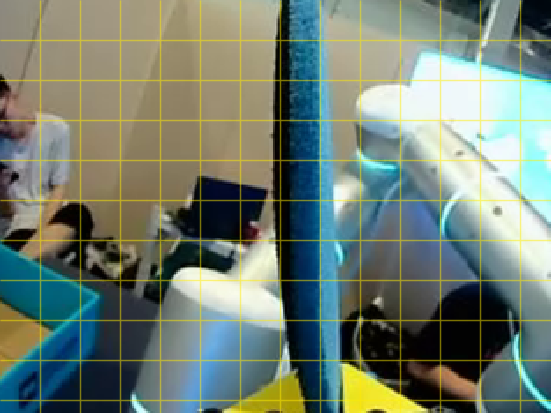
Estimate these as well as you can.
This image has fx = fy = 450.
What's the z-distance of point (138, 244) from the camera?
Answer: Point (138, 244) lies at roughly 2.88 metres from the camera.
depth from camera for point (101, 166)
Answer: In camera coordinates, point (101, 166) has a depth of 2.75 metres.
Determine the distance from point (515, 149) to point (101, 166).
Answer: Point (515, 149) and point (101, 166) sit about 2.39 metres from each other.
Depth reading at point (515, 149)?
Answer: Along the camera's viewing axis, point (515, 149) is 1.63 metres out.
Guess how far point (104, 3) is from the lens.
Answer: Point (104, 3) appears at a camera distance of 2.34 metres.
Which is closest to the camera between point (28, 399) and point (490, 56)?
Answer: Point (28, 399) and point (490, 56) differ in depth, and the closer of them is point (28, 399).
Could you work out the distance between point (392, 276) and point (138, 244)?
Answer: The straight-line distance between point (392, 276) and point (138, 244) is 1.66 metres.
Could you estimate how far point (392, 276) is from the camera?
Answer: Point (392, 276) lies at roughly 2.16 metres from the camera.
